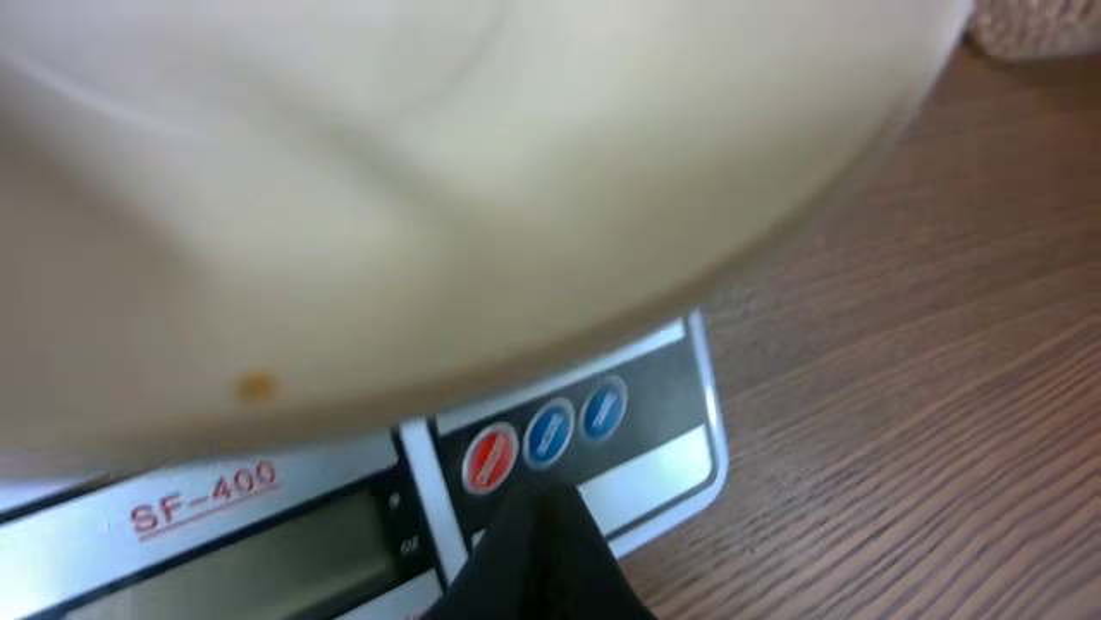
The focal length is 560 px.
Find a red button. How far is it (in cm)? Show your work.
Location: (494, 455)
Edge pixels: (468, 491), (512, 425)
Size in pixels = sqrt((512 - 468)^2 + (491 - 425)^2) = 79 px
Physical size ≈ 1.6 cm
Depth = focal length * physical size / size in pixels = 560 * 1.6 / 79 = 11.3 cm
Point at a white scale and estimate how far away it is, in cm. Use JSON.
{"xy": [671, 465], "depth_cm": 13.9}
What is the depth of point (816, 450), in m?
0.181
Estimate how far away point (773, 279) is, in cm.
17.8
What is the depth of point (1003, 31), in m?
0.218
